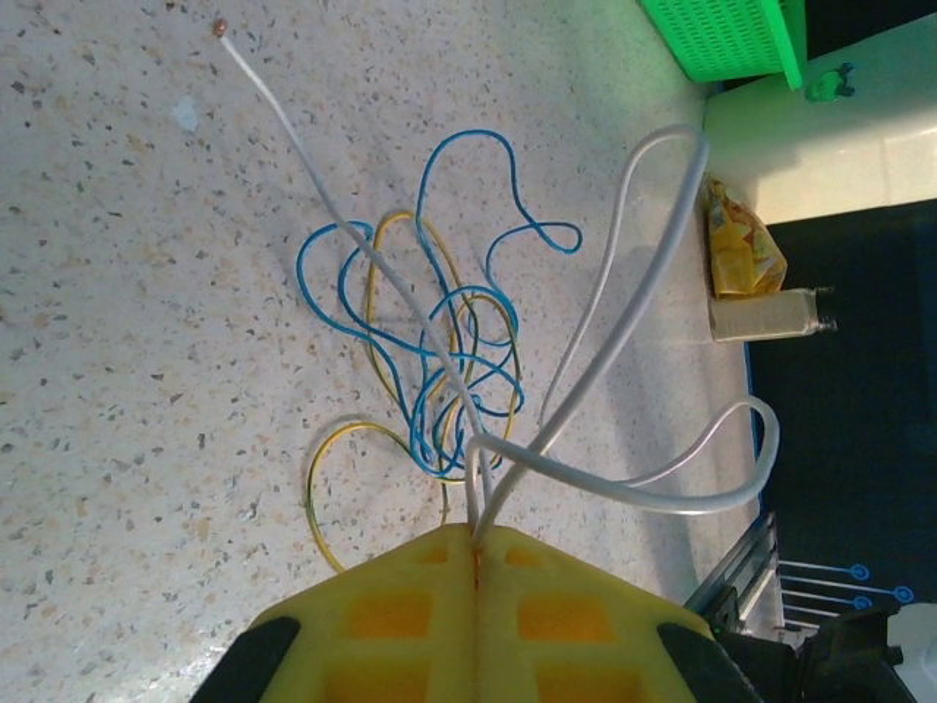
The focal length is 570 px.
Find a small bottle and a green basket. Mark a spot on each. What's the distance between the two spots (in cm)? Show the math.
Small bottle: at (798, 311), depth ≈ 51.3 cm
Green basket: at (723, 40), depth ≈ 49.0 cm
Difference across the image ≈ 24.6 cm
Depth difference = 51.3 - 49.0 = 2.3 cm
Total distance = √(difference across the image² + depth difference²) = √(24.6² + 2.3²) = 24.7 cm
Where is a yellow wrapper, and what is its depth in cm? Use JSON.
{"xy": [747, 259], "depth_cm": 52.6}
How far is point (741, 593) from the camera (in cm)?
57.3
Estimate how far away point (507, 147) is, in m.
0.298
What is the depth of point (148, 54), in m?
0.158
